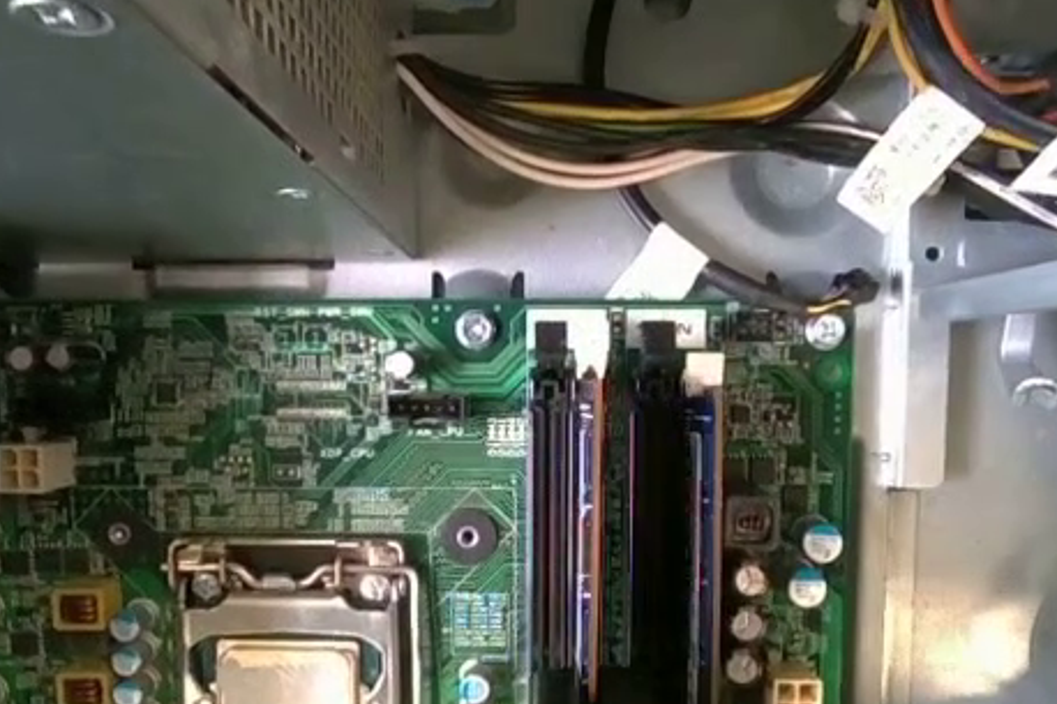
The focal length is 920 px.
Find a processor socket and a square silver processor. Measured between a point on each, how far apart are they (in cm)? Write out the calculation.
Processor socket: pixel (301, 640), depth ≈ 19.2 cm
Square silver processor: pixel (285, 691), depth ≈ 19.3 cm
Gap across the image ≈ 1.2 cm
Depth gap = 19.3 - 19.2 = 0.1 cm
Straight-line distance = √(gap across the image² + depth gap²) = √(1.2² + 0.1²) = 1.2 cm
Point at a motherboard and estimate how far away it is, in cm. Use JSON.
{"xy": [141, 568], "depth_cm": 19.5}
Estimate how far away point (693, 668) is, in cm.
17.4
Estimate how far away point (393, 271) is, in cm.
19.8
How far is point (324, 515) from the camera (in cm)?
19.4
